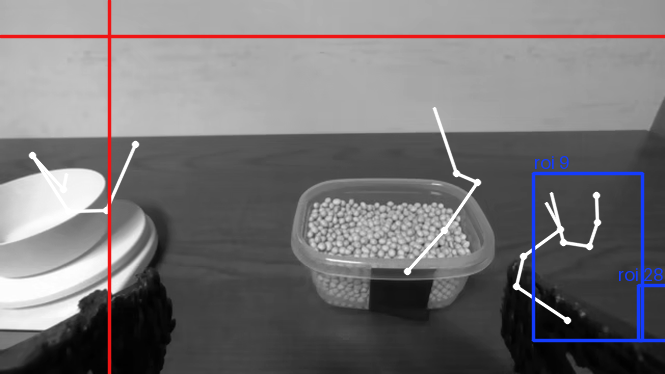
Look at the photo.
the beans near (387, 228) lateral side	right
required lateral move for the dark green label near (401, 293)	right
